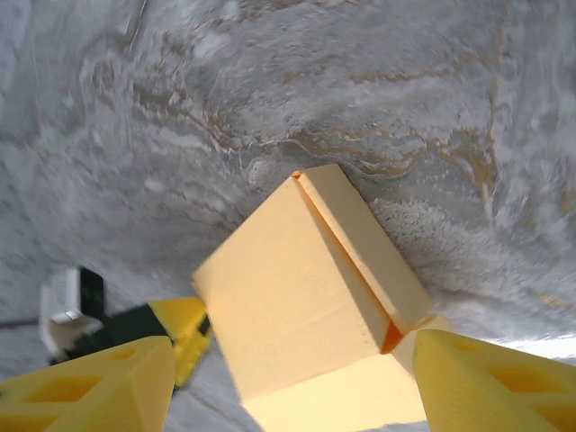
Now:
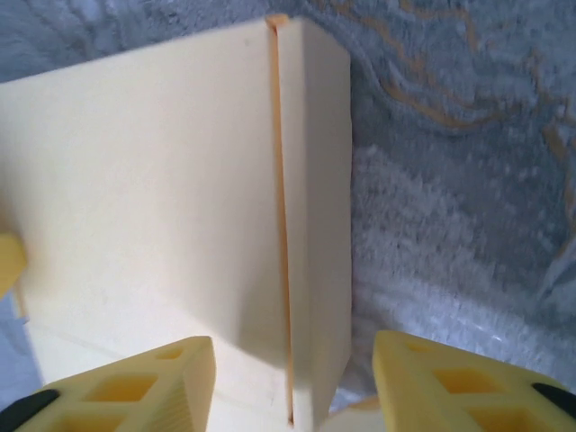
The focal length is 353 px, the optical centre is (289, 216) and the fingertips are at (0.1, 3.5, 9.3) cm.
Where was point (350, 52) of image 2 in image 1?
[340, 165]
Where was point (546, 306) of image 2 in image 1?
[499, 228]
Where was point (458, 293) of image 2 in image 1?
[458, 246]
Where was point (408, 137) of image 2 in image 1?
[387, 186]
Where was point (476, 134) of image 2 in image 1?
[413, 170]
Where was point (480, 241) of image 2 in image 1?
[448, 215]
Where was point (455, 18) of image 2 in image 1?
[374, 130]
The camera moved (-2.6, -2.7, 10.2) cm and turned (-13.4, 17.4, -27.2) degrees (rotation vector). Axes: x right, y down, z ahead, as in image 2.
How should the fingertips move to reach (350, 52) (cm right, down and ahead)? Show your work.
In image 1: (340, 165)
Lens distortion: small
Without the rotation = (340, 165) rotated by (13.4, -17.4, 27.2) degrees = (274, 85)
Shift in x = 274 - 350 = -76 px
Pixels from centre = 274 - 289 = -15 px
Depth = (focal length * move right - pixels from centre * move ahead) / shift = (353 * (-2.6) - (-15) * 10.2) / (-76) = (-917.8 - (-153)) / (-76) = -764.8 / (-76) = 10.1 cm
Right of the camera = (x - centre x) * depth / focal length = (350 - 289) * 10.1 / 353 = 1.7 cm
Down from the camera = (y - centre y) * depth / focal length = (52 - 216) * 10.1 / 353 = -4.7 cm
Offset = (right, down, depth) - fingertips = (1.7, -4.7, 10.1) - (0.1, 3.5, 9.3) = (1.6, -8.2, 0.8) cm
Between the fingers? no
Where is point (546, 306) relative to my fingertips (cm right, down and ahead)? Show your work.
In image 1: (499, 228)
Lens distortion: small
Without the rotation = (499, 228) rotated by (13.4, -17.4, 27.2) degrees = (368, 211)
Shift in x = 368 - 546 = -178 px
Pixels from centre = 368 - 289 = 79 px
Depth = (focal length * move right - pixels from centre * move ahead) / shift = (353 * (-2.6) - 79 * 10.2) / (-178) = (-917.8 - 805.8) / (-178) = -1723.6 / (-178) = 9.7 cm
Right of the camera: about 7.2 cm
Down from the camera: about 2.5 cm
Offset = (right, down, depth) - fingertips = (7.2, 2.5, 9.7) - (0.1, 3.5, 9.3) = (7.1, -1.0, 0.4) cm
Between the fingers? no
